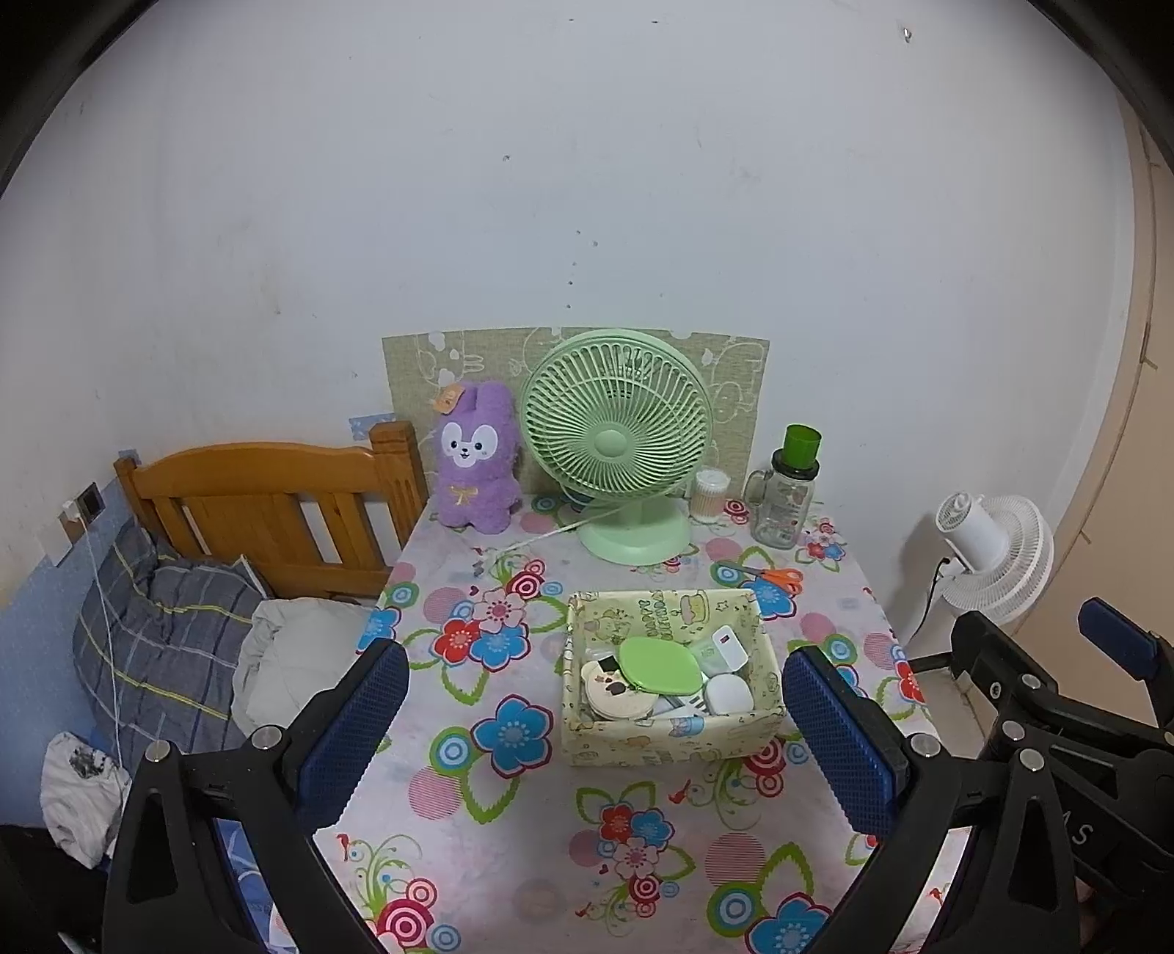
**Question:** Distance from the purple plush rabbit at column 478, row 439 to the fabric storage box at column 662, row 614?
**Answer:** That's roughly 36.3 centimeters.

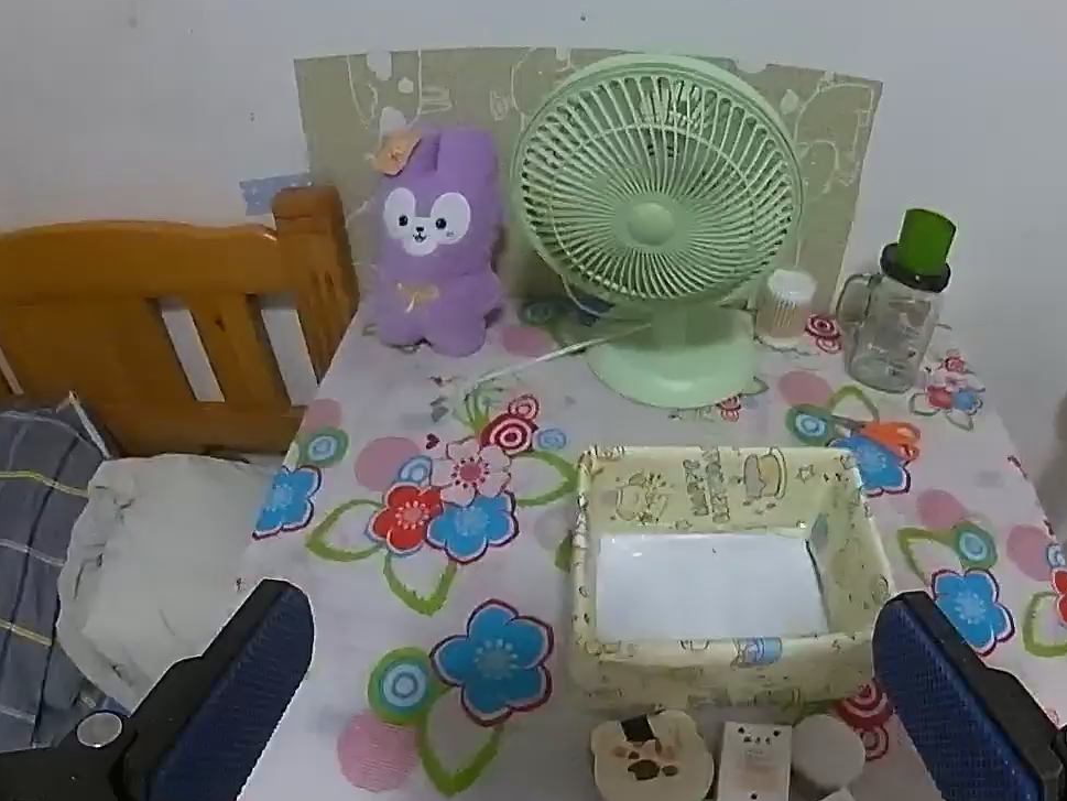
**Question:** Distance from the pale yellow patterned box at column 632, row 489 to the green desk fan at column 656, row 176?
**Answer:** That's roughly 21.9 centimeters.

